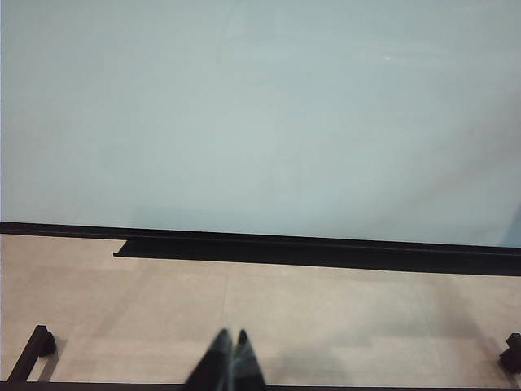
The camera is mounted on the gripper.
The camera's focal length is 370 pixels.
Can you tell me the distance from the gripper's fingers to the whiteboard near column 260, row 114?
252 mm
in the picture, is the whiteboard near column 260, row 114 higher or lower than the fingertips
higher
